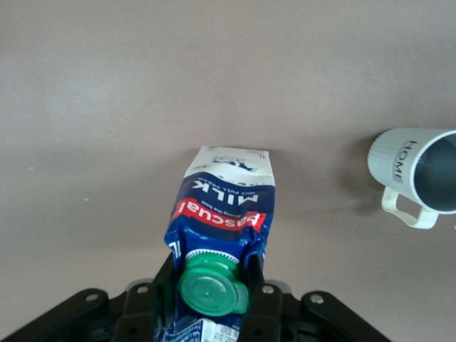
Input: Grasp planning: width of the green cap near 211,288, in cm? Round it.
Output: roughly 3 cm
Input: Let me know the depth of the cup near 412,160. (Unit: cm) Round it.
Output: roughly 26 cm
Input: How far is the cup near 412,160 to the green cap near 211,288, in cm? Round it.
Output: roughly 24 cm
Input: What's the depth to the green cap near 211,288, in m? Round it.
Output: roughly 0.14 m
